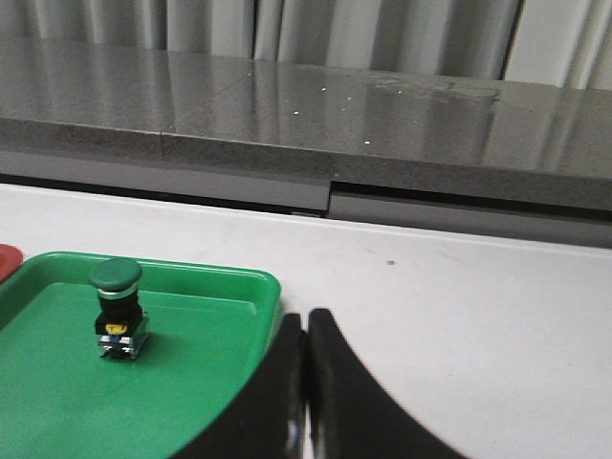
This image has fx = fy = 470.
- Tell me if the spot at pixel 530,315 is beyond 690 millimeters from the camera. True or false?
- false
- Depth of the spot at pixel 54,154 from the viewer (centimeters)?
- 64.5 centimeters
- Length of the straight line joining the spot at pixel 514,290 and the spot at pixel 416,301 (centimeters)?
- 11.5 centimeters
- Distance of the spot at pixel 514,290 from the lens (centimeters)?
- 51.0 centimeters
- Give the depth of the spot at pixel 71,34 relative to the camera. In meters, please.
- 1.103 meters
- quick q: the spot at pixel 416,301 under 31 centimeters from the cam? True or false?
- false
